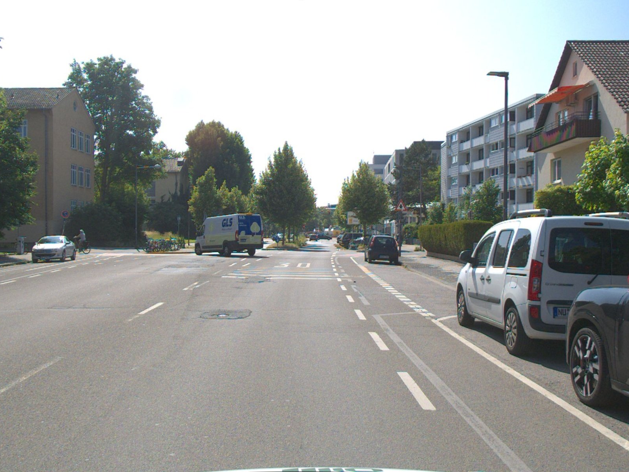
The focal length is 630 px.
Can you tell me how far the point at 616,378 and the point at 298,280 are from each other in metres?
14.7

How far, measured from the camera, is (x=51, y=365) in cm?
721

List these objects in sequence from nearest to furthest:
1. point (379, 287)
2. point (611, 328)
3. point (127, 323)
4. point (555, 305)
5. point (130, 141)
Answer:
point (611, 328), point (555, 305), point (127, 323), point (379, 287), point (130, 141)

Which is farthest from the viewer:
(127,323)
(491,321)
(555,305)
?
(127,323)

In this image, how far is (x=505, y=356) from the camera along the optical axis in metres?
8.19

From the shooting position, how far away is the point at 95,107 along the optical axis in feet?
253

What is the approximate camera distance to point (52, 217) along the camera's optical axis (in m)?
60.2

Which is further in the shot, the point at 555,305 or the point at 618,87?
the point at 618,87

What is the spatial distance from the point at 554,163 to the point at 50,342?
37123 mm

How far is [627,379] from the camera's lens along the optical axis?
6177mm

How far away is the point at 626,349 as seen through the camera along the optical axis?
214 inches

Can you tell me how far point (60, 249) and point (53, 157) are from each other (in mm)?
29721

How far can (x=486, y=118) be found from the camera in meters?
73.5

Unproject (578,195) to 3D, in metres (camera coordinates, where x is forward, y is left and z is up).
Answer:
(17.79, -7.33, 1.06)

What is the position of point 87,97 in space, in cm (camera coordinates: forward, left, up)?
(7298, 2639, 1530)

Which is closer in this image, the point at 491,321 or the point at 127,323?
the point at 491,321

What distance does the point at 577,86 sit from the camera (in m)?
34.2

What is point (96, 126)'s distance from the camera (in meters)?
73.6

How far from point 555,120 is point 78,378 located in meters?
38.0

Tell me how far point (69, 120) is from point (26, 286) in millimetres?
51053

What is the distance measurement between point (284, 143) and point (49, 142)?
886 inches

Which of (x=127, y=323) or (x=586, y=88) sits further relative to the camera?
(x=586, y=88)

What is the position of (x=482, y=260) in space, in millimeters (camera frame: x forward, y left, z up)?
(10566, -2769, -390)
